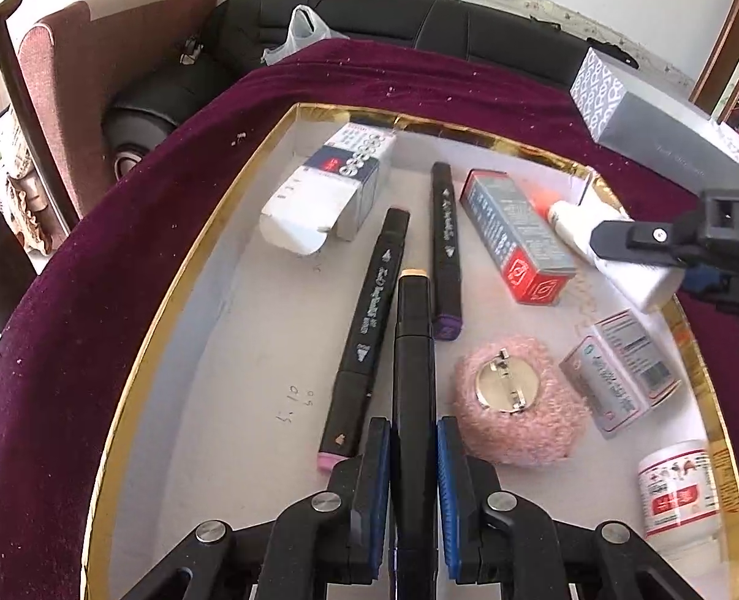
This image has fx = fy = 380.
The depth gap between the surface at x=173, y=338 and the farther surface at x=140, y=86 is eighty-three centimetres.
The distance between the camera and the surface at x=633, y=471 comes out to thirteen centimetres.
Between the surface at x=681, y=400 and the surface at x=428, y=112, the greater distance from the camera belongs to the surface at x=428, y=112.
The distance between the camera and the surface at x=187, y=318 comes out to thirteen centimetres.
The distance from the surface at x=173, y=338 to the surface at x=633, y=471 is twenty centimetres.
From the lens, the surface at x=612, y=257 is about fourteen centimetres away.
